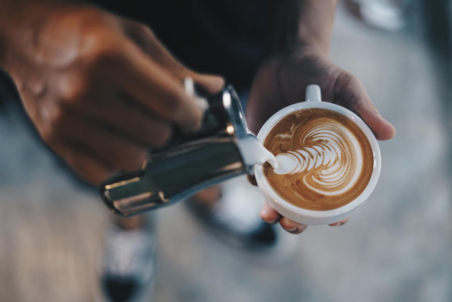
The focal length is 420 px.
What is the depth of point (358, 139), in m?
0.414
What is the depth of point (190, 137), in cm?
31.2
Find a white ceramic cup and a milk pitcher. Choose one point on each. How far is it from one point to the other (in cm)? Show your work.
White ceramic cup: pixel (304, 212), depth ≈ 37.9 cm
Milk pitcher: pixel (190, 158), depth ≈ 31.6 cm
Gap in the image plane ≈ 11.1 cm
Depth gap = 37.9 − 31.6 = 6.3 cm
Total distance = √(gap in the image plane² + depth gap²) = √(11.1² + 6.3²) = 12.8 cm
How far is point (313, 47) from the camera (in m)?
0.493
